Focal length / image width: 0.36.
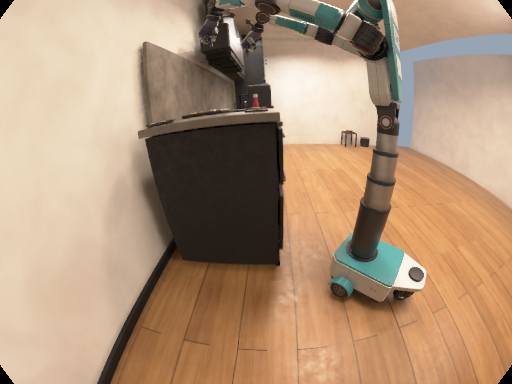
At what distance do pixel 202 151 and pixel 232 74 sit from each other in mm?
2325

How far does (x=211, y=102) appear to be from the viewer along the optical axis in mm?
2159

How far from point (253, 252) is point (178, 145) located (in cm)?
72.9

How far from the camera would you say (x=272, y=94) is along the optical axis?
3.976m

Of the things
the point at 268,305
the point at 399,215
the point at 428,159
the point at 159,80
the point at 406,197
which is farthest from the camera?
the point at 428,159

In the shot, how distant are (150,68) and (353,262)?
5.445ft

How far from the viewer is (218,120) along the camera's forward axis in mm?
726

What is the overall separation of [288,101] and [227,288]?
13.703 ft

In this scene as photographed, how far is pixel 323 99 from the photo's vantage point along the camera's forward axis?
3.914 meters

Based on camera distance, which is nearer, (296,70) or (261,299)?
(261,299)

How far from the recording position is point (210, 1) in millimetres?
495

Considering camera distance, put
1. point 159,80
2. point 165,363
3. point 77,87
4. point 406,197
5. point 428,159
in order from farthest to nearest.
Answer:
point 428,159 > point 406,197 > point 159,80 > point 165,363 > point 77,87

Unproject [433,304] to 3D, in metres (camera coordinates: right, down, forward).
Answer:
(1.070, 0.678, 0.599)

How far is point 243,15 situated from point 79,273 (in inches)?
147.83

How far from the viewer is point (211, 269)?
1.143 metres

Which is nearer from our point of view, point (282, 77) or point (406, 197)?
point (406, 197)

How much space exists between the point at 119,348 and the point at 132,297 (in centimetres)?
32.8

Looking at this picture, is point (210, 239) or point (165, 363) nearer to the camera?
point (165, 363)

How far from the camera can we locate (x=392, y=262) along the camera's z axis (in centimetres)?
76.3

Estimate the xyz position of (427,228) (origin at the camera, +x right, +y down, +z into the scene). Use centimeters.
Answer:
(161.7, 34.4, 120.3)

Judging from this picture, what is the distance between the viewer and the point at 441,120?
8.833ft

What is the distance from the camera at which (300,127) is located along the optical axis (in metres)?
4.279

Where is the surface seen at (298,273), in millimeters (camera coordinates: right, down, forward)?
(266, 510, 1069)
